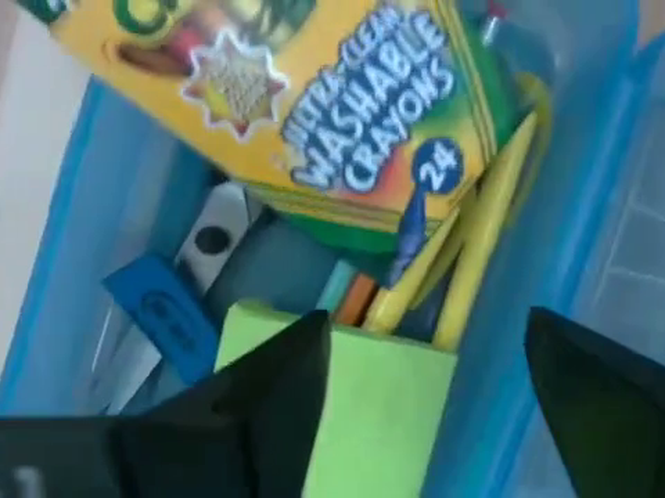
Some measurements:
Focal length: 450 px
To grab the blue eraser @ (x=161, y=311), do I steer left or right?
left
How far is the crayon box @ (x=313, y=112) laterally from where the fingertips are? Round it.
1 in left
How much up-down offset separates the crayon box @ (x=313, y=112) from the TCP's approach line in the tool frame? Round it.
2 in up
